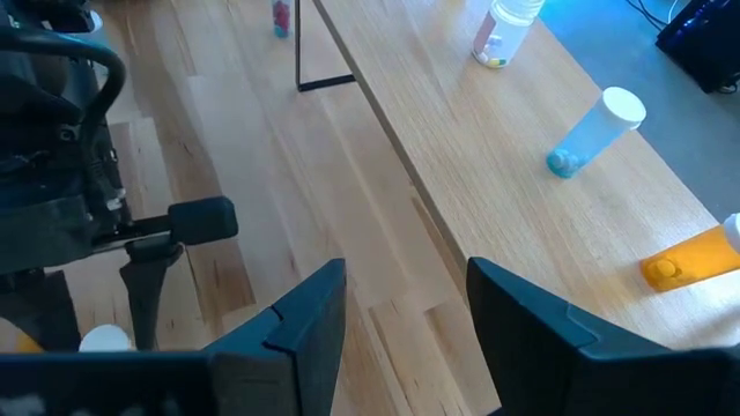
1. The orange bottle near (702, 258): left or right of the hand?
right
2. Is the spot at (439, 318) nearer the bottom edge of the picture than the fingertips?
yes
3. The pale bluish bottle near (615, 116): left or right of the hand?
right
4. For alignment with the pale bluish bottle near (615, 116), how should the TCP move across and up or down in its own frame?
right: 12.3 centimeters, up: 3.1 centimeters
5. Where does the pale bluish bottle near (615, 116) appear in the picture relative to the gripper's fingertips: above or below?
above
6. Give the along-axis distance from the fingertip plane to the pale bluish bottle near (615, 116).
12.0 centimeters
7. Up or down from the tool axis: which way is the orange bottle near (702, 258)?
down
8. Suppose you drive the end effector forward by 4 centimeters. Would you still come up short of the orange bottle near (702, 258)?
yes
